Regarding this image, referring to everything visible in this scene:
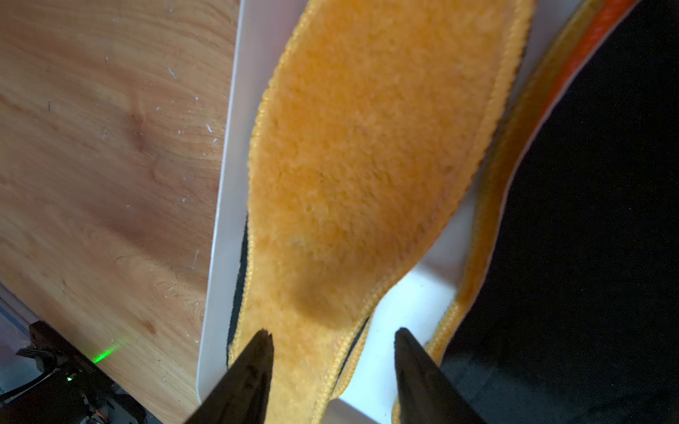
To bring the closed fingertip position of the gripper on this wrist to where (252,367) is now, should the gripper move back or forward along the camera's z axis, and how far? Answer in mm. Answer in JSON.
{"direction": "back", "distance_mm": 21}

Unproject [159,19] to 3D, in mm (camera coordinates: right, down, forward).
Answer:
(-104, -106, 144)

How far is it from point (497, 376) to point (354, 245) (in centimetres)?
9.8

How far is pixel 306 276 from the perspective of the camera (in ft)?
0.337

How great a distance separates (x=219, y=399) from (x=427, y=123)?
0.096 meters

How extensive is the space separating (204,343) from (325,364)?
2.76 inches

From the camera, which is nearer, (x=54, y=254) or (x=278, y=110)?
(x=278, y=110)

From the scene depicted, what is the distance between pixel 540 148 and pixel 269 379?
0.132m

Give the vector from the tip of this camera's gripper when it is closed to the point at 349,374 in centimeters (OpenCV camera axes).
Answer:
(1.0, 4.5, 4.9)

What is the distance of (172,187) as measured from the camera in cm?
17.2

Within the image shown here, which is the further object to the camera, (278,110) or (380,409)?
(380,409)

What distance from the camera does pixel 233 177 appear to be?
10.4 cm

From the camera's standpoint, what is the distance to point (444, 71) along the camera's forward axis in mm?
74

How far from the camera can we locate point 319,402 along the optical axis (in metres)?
0.116

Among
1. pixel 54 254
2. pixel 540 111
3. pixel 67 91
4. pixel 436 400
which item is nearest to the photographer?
pixel 436 400

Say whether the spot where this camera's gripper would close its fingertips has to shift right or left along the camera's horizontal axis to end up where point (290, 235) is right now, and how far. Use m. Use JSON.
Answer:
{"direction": "left", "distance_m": 0.018}

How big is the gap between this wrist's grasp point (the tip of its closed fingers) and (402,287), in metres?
0.049

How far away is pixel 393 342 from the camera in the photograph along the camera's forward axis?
136mm

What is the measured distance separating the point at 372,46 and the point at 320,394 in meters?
0.140

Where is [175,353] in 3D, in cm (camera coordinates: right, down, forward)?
(-14.5, 12.7, 22.0)

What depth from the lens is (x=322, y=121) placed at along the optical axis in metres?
0.090

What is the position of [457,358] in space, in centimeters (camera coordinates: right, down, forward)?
(6.4, 7.2, 12.0)

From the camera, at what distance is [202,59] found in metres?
0.140

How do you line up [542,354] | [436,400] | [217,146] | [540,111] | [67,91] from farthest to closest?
[67,91] > [217,146] > [542,354] > [540,111] > [436,400]

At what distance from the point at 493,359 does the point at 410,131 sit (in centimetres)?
11.0

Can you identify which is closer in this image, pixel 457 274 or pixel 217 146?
pixel 457 274

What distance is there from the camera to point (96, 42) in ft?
0.542
